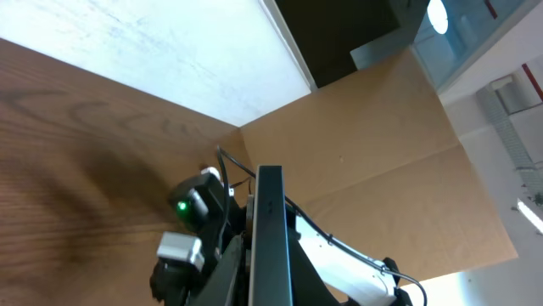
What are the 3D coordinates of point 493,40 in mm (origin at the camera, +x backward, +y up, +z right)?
(-1829, 757, 1474)

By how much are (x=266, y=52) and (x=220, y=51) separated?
141 mm

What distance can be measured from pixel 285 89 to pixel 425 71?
530 millimetres

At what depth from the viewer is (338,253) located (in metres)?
0.392

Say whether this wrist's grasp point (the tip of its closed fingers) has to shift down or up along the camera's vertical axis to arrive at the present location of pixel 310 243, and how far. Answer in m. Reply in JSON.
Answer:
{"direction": "down", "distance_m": 0.091}

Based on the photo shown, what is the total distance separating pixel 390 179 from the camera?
1031 mm

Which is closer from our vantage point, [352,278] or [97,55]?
[352,278]

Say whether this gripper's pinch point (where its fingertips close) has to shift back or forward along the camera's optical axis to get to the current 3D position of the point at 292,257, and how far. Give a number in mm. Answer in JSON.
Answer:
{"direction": "back", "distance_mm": 19}

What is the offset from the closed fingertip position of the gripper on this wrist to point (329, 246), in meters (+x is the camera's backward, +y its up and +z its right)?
(-0.298, -0.099, 0.081)

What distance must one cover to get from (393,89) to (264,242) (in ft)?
3.667

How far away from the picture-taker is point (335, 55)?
101.6 cm

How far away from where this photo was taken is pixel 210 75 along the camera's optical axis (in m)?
0.743

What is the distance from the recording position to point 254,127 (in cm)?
123.3

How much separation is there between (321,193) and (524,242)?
3.074 m

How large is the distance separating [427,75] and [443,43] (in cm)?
256.8

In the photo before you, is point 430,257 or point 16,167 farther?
point 430,257

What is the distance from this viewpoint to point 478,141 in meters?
3.046

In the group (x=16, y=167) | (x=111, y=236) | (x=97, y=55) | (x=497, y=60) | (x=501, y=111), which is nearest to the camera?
(x=16, y=167)

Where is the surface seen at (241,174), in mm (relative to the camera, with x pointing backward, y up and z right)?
(-1066, -82, -124)

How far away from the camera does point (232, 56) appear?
0.696m

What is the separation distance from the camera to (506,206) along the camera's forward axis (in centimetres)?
291.3

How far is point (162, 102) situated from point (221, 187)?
459mm

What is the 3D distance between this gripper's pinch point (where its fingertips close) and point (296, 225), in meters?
0.307

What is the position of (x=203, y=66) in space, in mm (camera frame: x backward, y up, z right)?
(-690, 217, -177)

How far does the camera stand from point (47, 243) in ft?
1.184

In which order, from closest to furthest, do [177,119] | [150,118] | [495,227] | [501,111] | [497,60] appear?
[150,118] < [177,119] < [495,227] < [497,60] < [501,111]
